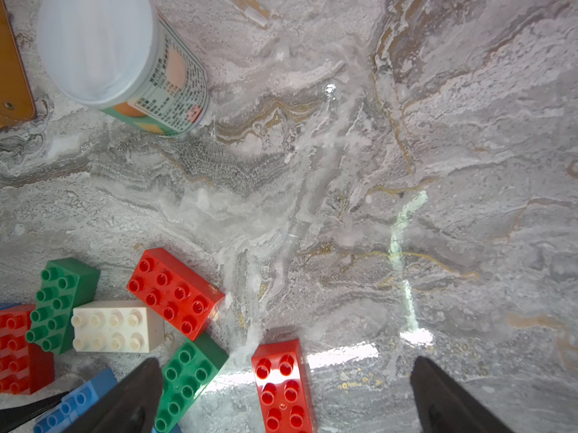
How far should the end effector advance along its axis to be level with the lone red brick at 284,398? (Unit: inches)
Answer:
About 1.6 inches along the axis.
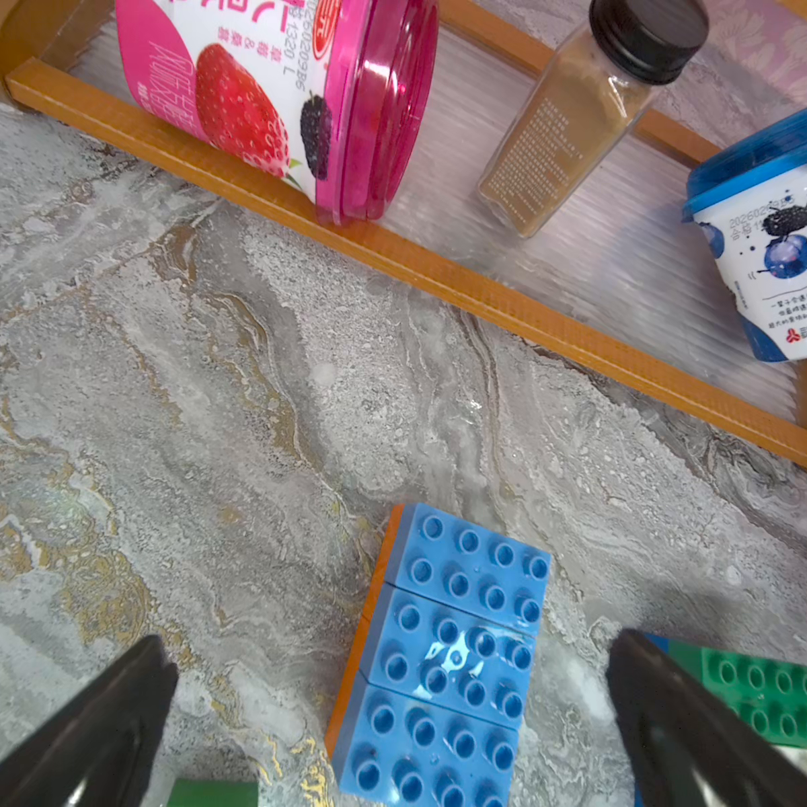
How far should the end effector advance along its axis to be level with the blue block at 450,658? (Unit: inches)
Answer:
About 1.9 inches along the axis.
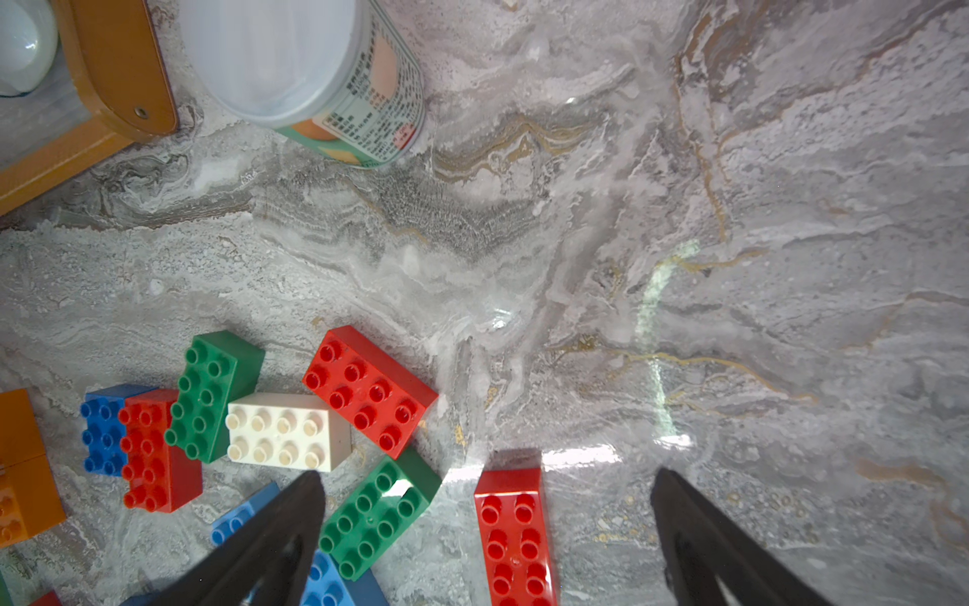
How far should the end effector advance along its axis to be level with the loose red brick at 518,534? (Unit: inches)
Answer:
About 1.4 inches along the axis.
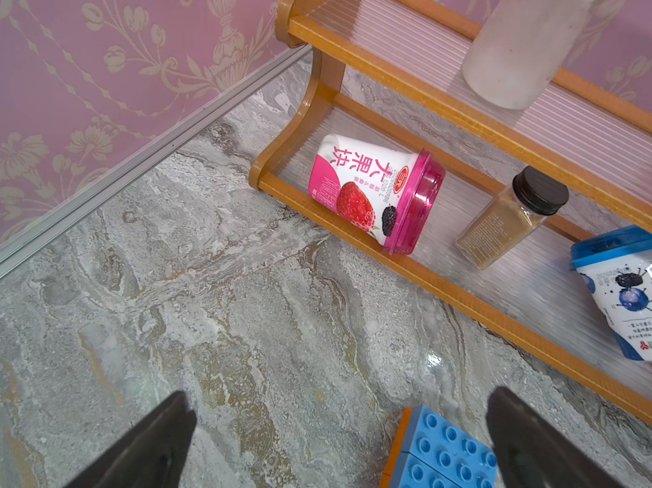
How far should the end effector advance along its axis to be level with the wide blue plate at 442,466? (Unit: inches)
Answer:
About 2.2 inches along the axis.
